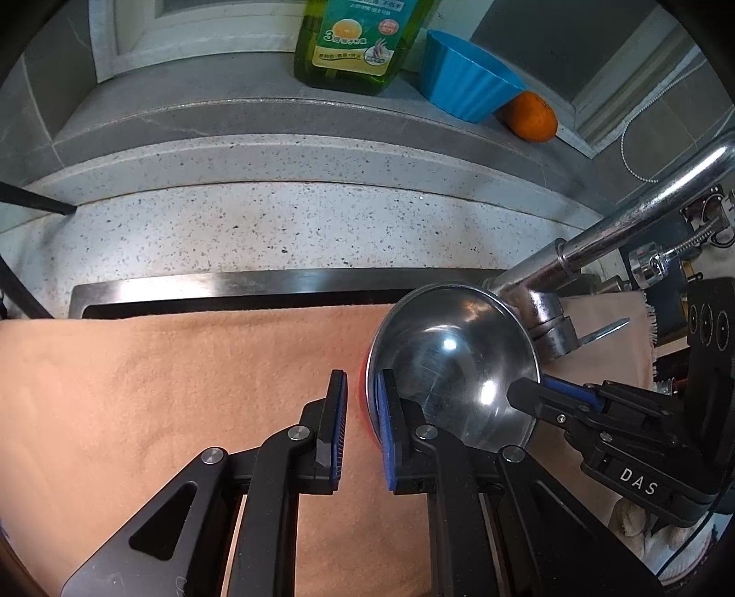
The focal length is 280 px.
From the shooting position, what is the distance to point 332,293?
0.219 m

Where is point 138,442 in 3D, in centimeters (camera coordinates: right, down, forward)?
(-13.6, 8.3, 11.4)

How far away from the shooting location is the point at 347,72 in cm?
16.8

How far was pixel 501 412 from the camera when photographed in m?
0.152

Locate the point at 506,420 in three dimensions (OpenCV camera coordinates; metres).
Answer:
(0.089, 0.072, 0.147)

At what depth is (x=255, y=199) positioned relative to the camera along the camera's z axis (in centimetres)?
22.9

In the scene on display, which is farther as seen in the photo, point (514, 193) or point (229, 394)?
point (514, 193)

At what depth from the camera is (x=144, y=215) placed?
0.192 m

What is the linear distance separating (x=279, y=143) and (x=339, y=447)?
223 millimetres

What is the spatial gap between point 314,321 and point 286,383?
1.64 inches

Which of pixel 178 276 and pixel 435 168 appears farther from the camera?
pixel 435 168

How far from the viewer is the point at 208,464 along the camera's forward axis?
6.1 centimetres

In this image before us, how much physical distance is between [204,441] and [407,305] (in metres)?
0.138

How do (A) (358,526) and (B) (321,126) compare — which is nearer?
(A) (358,526)

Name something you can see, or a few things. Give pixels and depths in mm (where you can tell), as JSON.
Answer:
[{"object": "tan cloth", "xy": [183, 391], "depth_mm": 136}, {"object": "green soap bottle", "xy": [359, 41]}, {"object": "orange", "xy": [528, 115], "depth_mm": 221}, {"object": "blue cup", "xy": [464, 77], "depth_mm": 176}]

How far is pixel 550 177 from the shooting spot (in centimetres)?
28.1

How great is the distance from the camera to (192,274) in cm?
19.3

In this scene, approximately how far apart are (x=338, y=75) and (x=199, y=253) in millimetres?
184
